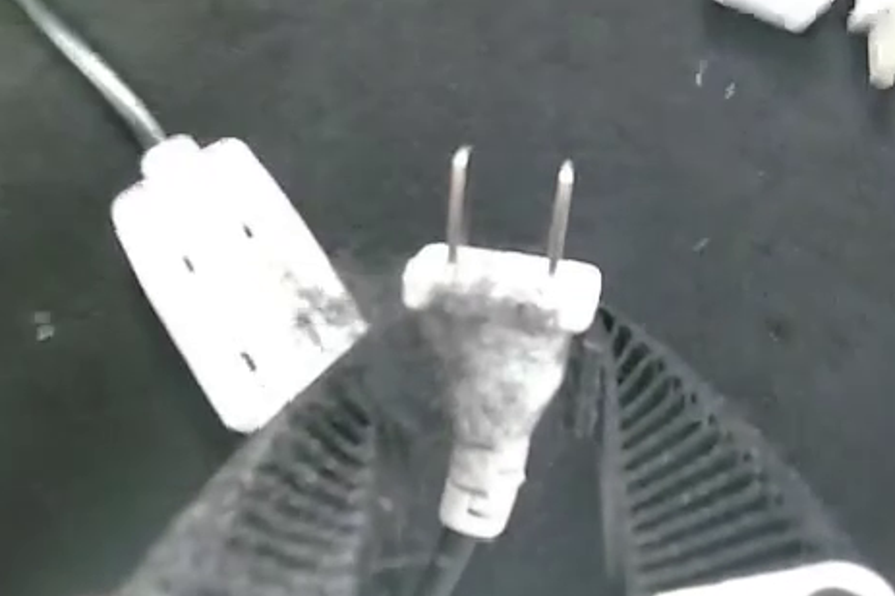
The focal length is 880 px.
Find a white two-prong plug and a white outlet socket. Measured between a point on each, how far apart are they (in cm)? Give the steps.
White two-prong plug: pixel (497, 318), depth ≈ 11.1 cm
White outlet socket: pixel (230, 275), depth ≈ 16.3 cm
Offset across the image ≈ 5.3 cm
Depth offset = 16.3 - 11.1 = 5.2 cm
Total distance = √(offset across the image² + depth offset²) = √(5.3² + 5.2²) = 7.4 cm
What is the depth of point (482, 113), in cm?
19.9
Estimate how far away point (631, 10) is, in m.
0.21
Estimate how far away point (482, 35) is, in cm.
20.4
